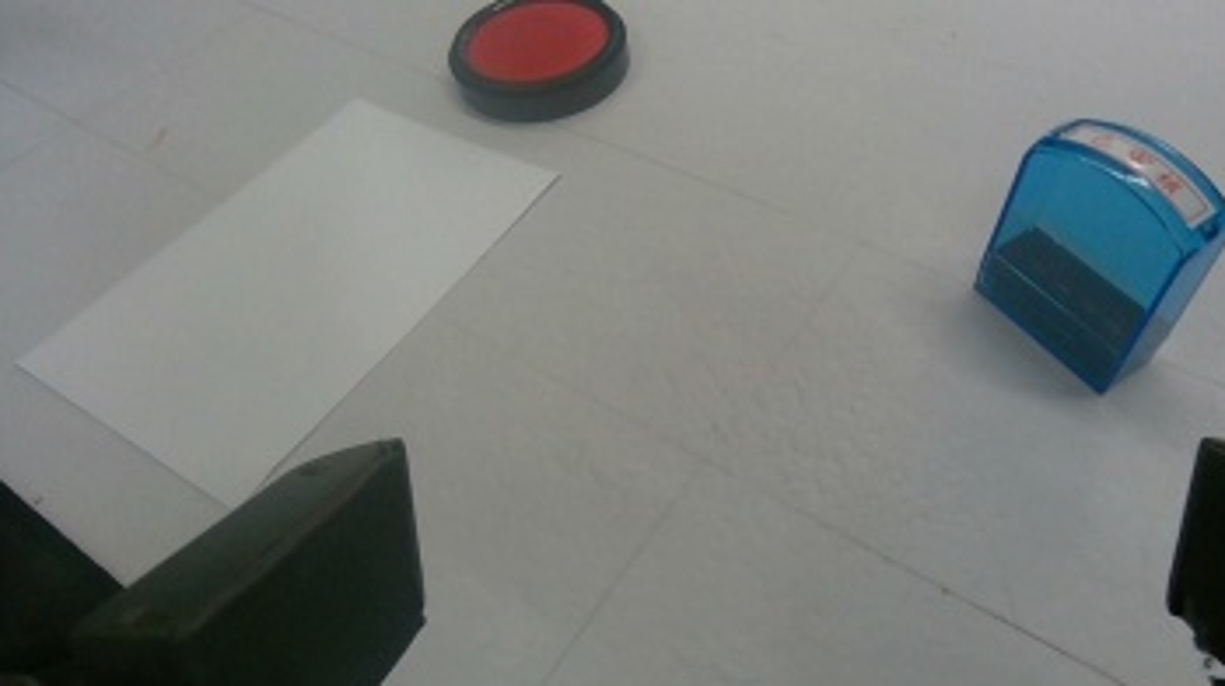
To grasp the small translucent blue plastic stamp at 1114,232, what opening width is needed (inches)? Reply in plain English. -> To grasp the small translucent blue plastic stamp at 1114,232, the gripper must open about 2.0 inches.
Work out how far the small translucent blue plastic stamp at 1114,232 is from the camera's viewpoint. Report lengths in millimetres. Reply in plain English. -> From the viewpoint of this photo, the small translucent blue plastic stamp at 1114,232 is 179 millimetres away.
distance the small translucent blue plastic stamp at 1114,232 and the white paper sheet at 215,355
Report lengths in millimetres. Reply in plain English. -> The Euclidean distance from the small translucent blue plastic stamp at 1114,232 to the white paper sheet at 215,355 measures 259 millimetres.
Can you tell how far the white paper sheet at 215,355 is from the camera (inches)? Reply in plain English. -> The white paper sheet at 215,355 has a depth from the camera of 9.3 inches.
